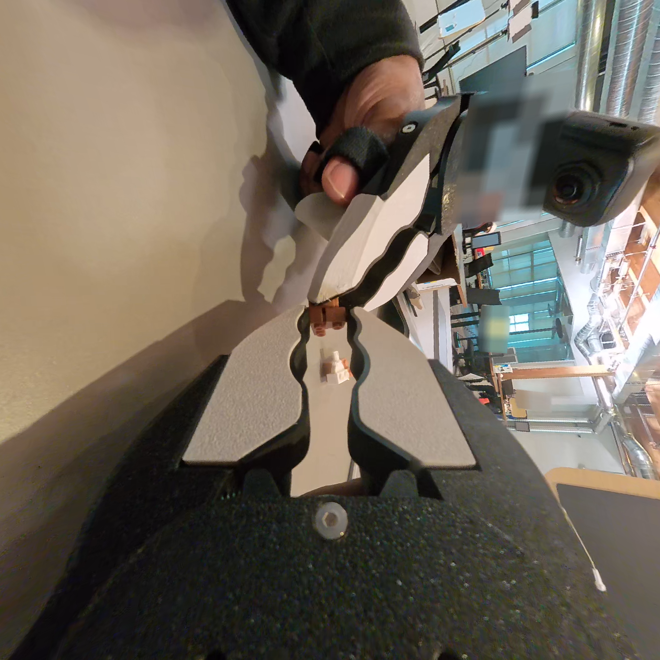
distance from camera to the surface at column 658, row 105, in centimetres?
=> 319.4
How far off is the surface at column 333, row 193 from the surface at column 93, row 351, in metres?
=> 0.123
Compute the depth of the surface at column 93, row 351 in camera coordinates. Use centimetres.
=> 9.8
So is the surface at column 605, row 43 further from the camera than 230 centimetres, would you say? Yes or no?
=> yes
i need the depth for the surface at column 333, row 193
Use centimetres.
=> 14.0
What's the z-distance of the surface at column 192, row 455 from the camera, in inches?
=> 2.5
